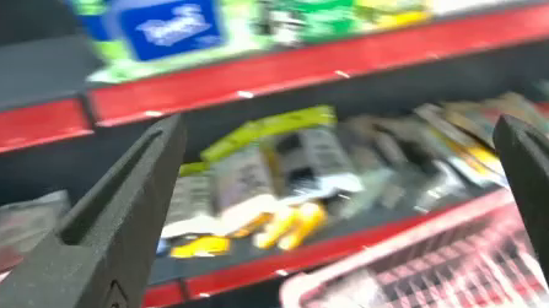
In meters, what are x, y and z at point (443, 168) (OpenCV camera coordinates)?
(0.338, 0.030, 0.783)

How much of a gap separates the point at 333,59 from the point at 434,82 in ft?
1.797

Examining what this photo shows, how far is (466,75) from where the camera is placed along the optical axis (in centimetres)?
92.4

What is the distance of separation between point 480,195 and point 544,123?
0.855 ft

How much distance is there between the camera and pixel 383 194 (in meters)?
0.755

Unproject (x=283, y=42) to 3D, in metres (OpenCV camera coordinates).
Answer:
(0.010, -0.127, 0.457)

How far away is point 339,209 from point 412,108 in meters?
0.369

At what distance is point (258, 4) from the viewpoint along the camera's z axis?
1.419ft

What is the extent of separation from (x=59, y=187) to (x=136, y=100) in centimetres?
53.5

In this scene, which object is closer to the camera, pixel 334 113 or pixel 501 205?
pixel 501 205

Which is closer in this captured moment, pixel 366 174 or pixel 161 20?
pixel 161 20

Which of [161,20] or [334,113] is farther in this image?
[334,113]

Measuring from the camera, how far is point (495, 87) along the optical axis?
3.177 ft

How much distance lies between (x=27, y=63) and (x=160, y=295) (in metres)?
0.447

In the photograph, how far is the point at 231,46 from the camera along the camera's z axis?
443 mm

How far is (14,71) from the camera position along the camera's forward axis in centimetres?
50.2

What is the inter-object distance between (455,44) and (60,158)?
2.466 ft

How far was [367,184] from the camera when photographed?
74.3cm

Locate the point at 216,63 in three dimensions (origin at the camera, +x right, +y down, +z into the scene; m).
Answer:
(-0.062, -0.100, 0.448)

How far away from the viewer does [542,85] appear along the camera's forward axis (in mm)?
973

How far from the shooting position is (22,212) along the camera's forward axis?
85.1 cm
